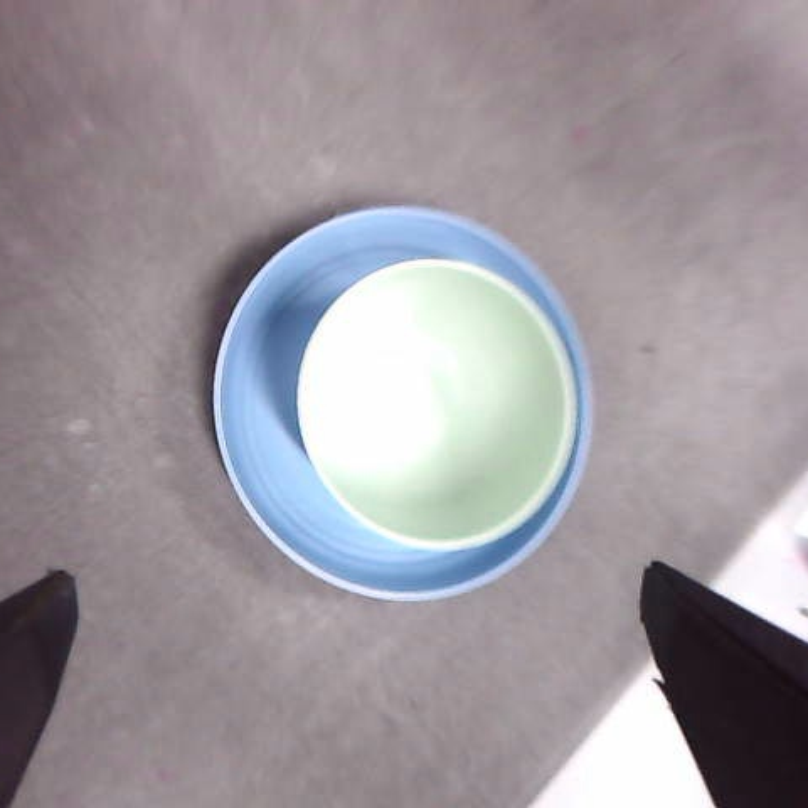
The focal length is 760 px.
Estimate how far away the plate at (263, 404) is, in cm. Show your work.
Actual span ≈ 20.0 cm
Edges: (401, 207), (401, 600)
Span in the image = 600 - 207 = 393 px
Distance = focal length * actual span / span in the image = 760 * 20.0 / 393 = 38.7 cm
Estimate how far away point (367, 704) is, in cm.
39.1
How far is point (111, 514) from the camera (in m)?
0.370
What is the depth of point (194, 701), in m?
0.370
